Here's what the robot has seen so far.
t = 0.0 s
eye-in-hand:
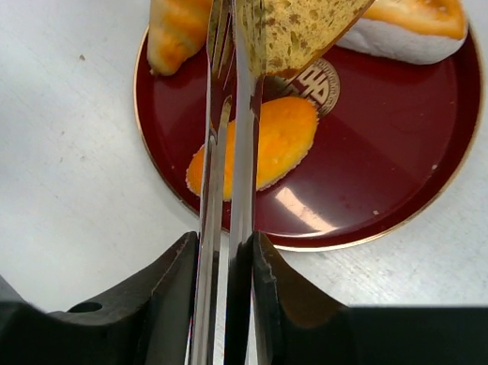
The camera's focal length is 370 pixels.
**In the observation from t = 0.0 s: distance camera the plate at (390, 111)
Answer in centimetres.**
33.6 centimeters

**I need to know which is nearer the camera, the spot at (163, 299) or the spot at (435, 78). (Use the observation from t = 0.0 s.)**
the spot at (163, 299)

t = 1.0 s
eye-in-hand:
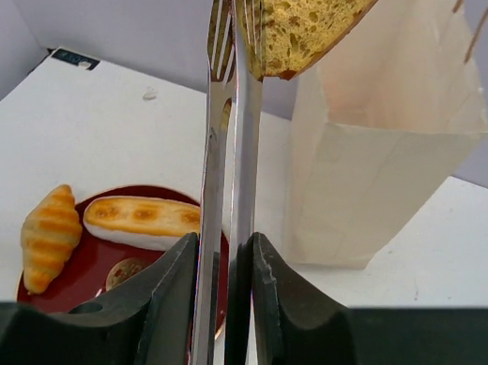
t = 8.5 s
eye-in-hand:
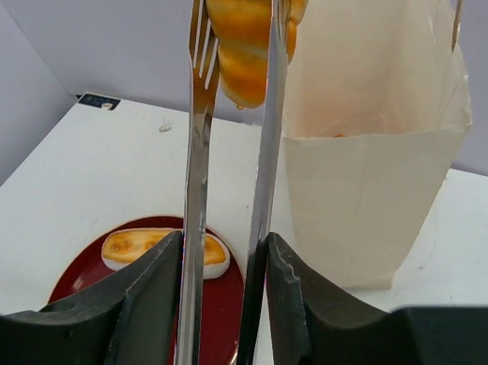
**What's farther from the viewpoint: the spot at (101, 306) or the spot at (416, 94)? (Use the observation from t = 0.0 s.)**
the spot at (416, 94)

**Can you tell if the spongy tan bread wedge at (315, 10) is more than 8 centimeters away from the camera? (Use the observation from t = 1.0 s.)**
yep

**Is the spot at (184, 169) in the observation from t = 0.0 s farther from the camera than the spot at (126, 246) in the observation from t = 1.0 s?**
nope

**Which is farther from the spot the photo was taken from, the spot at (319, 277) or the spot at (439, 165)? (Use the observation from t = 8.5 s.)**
the spot at (439, 165)

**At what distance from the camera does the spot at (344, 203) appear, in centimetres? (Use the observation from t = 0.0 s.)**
32.4 centimeters

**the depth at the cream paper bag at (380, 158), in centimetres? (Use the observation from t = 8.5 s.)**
26.7 centimeters

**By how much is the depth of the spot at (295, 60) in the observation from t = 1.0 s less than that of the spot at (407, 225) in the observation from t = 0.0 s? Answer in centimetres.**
13.5 centimeters

